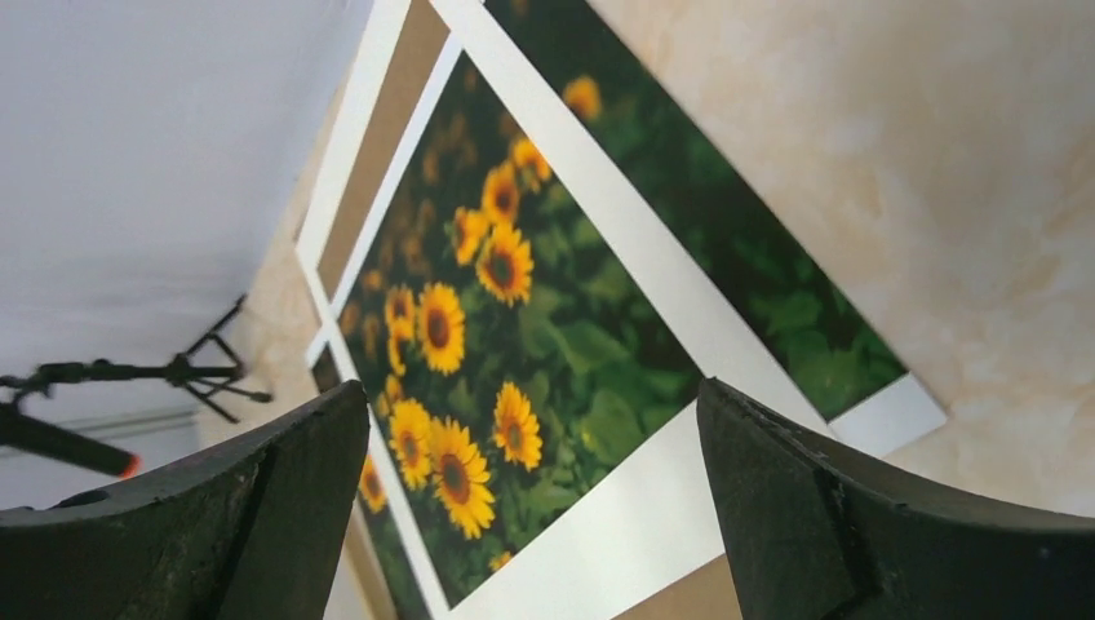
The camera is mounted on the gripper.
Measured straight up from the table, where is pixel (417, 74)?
Approx. 0.00 m

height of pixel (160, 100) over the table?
Approx. 0.11 m

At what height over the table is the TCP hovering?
Approx. 0.09 m

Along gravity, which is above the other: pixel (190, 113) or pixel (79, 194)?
Pixel (79, 194)

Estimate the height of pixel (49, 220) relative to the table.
Approx. 0.18 m

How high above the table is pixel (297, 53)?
Approx. 0.03 m

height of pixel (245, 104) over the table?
Approx. 0.05 m

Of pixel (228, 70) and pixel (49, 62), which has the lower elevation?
Pixel (228, 70)

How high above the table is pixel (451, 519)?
Approx. 0.00 m

